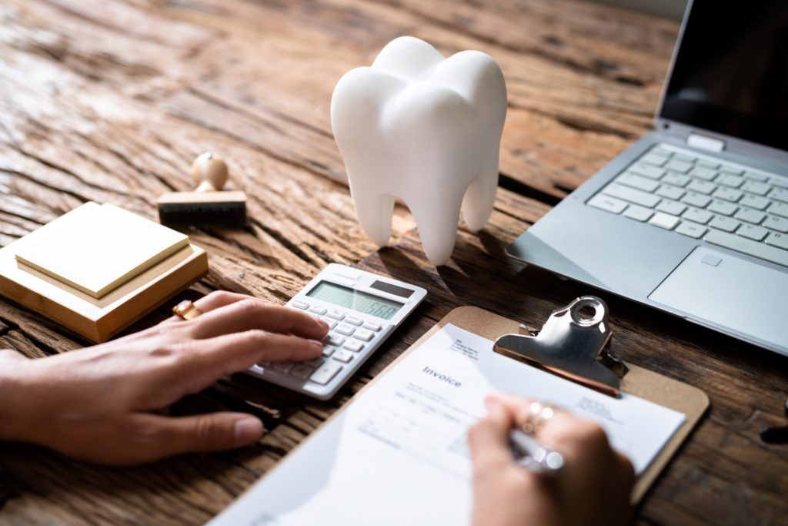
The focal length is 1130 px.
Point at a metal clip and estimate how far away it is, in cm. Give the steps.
Location: (569, 346)
Endpoints: (500, 336), (625, 365)
Size in the image = √((625 − 500)² + (365 − 336)²) = 128 px
Real size ≈ 8.9 cm
Distance = focal length × real size / size in the image = 1130 × 8.9 / 128 = 78.6 cm
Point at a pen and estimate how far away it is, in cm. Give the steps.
Location: (534, 453)
Endpoints: (509, 437), (559, 469)
Size in the image = √((559 − 509)² + (469 − 437)²) = 59 px
Real size ≈ 3.6 cm
Distance = focal length × real size / size in the image = 1130 × 3.6 / 59 = 68.9 cm
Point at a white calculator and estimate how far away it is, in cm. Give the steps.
Location: (348, 326)
Endpoints: (285, 386), (391, 279)
Size in the image = √((391 − 285)² + (386 − 279)²) = 151 px
Real size ≈ 11.1 cm
Distance = focal length × real size / size in the image = 1130 × 11.1 / 151 = 83.1 cm
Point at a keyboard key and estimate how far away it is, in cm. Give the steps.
Location: (631, 195)
Endpoints: (604, 187), (658, 202)
Size in the image = √((658 − 604)² + (202 − 187)²) = 56 px
Real size ≈ 4.8 cm
Distance = focal length × real size / size in the image = 1130 × 4.8 / 56 = 96.9 cm
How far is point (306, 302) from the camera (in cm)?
85.3
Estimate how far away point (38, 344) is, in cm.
83.2
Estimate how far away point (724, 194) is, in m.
0.965
